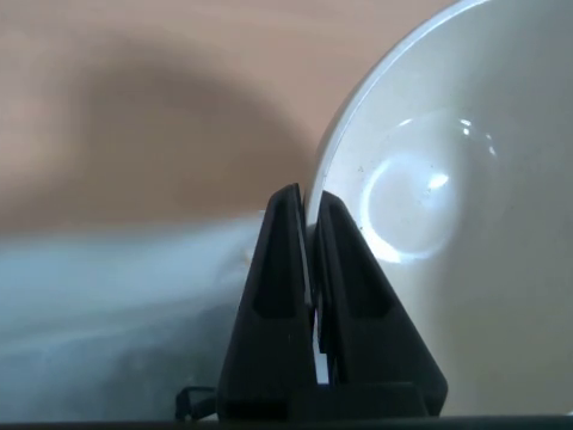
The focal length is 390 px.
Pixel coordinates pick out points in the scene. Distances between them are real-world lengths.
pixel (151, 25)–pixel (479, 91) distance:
18.0 cm
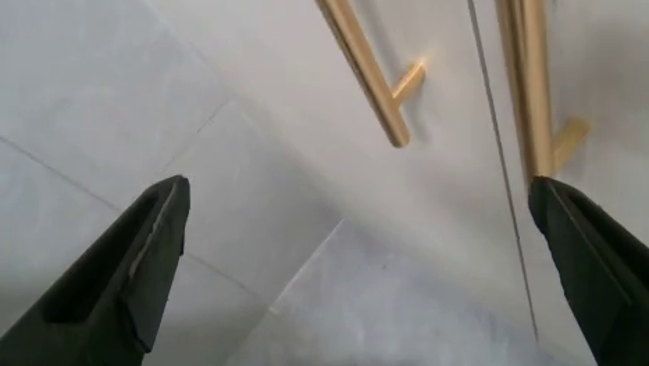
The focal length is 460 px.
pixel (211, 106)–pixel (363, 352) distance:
46.1 cm
